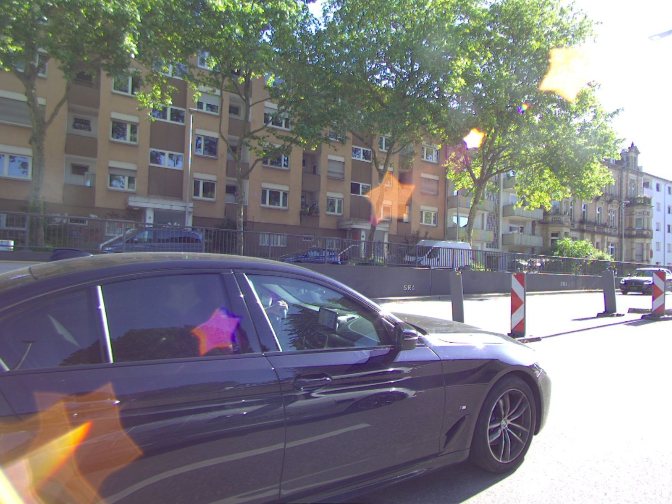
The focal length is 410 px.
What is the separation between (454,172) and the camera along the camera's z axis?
111 ft

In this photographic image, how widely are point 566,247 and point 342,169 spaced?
24849 mm

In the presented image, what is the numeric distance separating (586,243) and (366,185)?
24.7m

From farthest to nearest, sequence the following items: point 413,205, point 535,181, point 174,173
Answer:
point 413,205 → point 535,181 → point 174,173

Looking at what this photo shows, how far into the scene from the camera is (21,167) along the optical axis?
21.8 m

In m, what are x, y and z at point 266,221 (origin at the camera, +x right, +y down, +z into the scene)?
(-4.89, -2.03, 29.05)

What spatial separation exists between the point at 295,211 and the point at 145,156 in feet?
34.5

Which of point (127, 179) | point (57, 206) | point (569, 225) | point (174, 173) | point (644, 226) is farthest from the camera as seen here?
point (644, 226)

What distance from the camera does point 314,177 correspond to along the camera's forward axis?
3113cm

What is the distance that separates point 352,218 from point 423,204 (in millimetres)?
9457

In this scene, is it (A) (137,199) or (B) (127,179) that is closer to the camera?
(A) (137,199)

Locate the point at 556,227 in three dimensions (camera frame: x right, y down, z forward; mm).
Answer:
(23495, -2471, 44946)

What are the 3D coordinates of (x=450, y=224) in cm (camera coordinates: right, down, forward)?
(1039, -247, 3821)

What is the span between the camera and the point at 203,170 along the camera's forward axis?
2666 centimetres

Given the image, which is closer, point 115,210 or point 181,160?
point 115,210

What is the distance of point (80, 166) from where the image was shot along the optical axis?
971 inches

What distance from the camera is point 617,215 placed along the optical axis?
5553cm

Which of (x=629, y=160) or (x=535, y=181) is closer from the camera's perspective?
(x=535, y=181)

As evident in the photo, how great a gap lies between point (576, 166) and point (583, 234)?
1111 inches

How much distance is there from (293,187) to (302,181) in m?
0.86

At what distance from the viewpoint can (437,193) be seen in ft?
125

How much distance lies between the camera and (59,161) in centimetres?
2249

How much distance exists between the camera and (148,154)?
2978 centimetres
